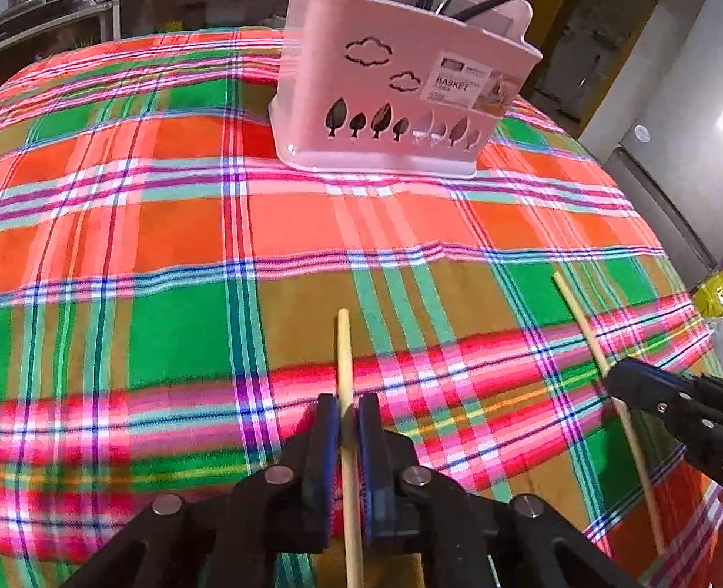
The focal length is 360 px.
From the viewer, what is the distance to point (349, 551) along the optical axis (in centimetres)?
9.7

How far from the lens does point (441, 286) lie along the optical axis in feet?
0.576

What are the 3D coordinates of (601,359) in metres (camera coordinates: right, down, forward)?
(0.142, 0.037, 0.177)

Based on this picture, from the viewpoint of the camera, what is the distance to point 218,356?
0.422 ft

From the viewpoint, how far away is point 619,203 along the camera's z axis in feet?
1.004

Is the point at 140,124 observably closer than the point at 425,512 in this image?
No

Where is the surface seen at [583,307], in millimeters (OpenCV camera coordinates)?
(143, 7, 200)

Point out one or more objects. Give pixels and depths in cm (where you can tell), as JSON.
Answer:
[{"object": "silver fridge", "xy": [719, 133]}, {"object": "pink utensil basket", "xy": [403, 98], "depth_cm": 18.4}, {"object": "plaid tablecloth", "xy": [120, 228], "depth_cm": 14.6}]

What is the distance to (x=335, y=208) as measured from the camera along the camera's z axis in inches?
7.41

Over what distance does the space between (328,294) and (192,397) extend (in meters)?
0.072

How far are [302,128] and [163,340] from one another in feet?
0.447

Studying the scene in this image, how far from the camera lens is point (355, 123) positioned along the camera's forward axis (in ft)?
0.631

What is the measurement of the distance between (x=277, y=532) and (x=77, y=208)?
0.183m

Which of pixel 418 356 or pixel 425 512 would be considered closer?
pixel 425 512

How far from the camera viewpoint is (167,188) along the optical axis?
167mm

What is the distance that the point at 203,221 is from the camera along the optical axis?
16.1cm

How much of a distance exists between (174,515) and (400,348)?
0.110 m

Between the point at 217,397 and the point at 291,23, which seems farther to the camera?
the point at 291,23
